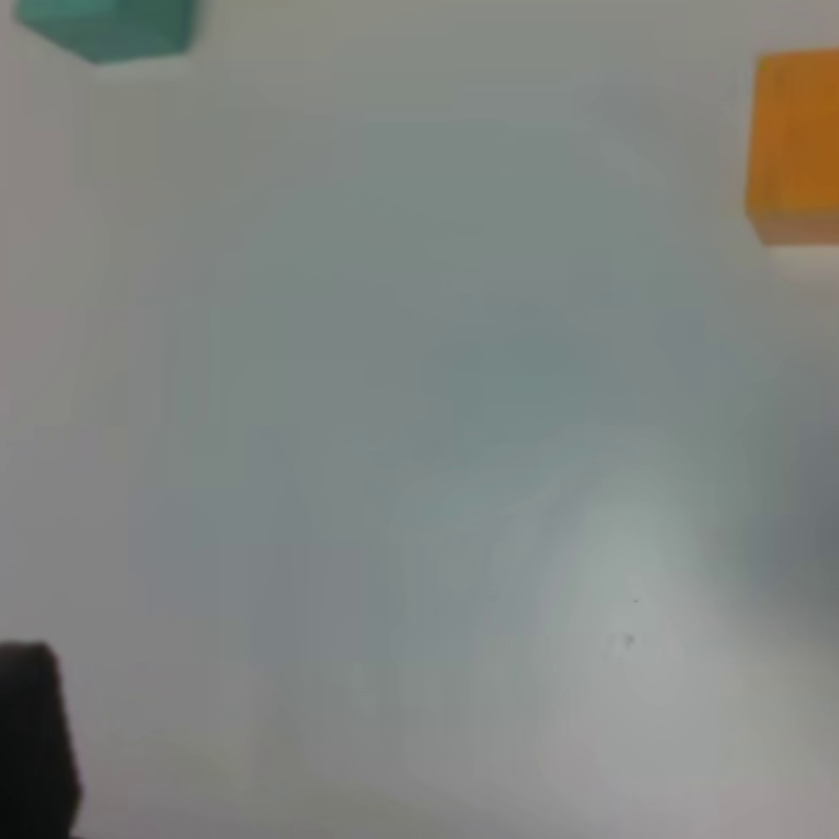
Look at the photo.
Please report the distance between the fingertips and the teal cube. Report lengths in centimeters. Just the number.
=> 30.1
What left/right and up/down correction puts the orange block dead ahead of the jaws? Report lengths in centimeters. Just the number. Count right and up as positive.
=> (+8.2, +2.6)
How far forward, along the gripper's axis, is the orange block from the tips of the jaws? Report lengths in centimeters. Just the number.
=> 17.2
